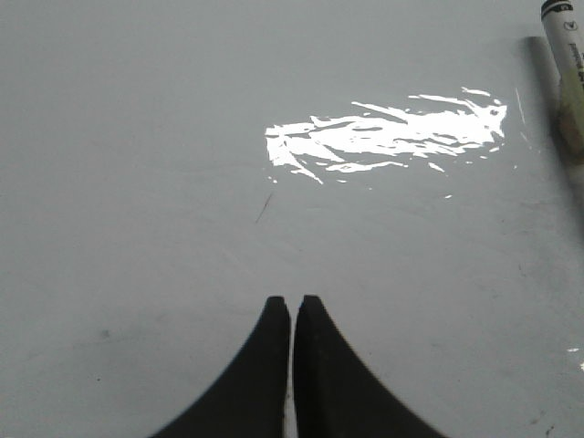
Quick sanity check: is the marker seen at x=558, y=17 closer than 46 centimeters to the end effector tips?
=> Yes.
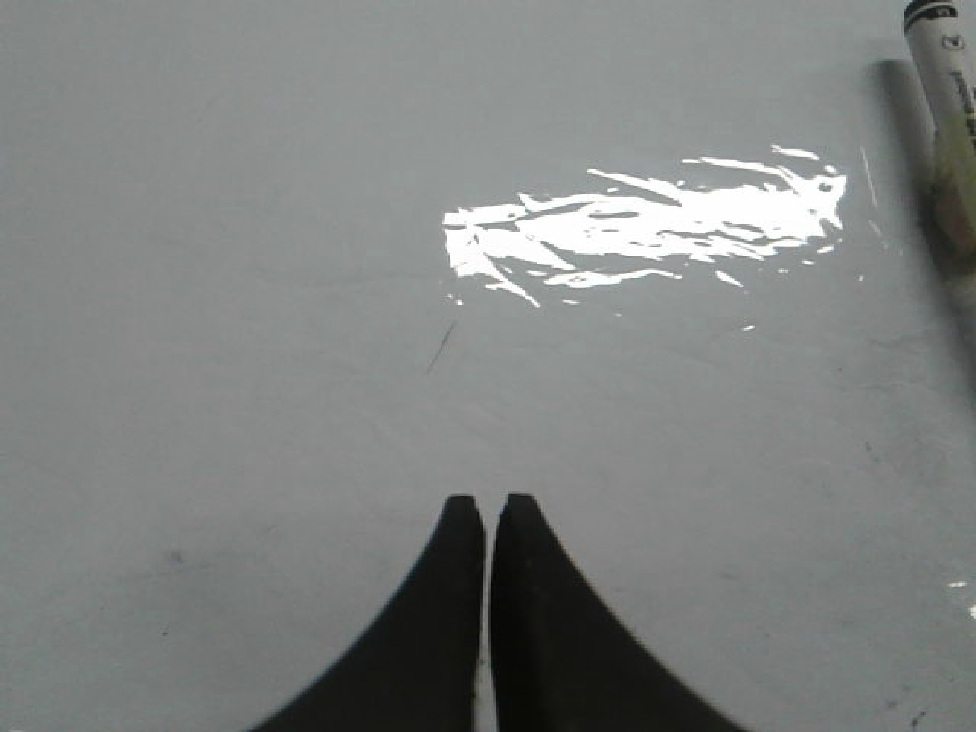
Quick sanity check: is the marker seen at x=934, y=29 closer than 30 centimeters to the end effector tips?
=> Yes.
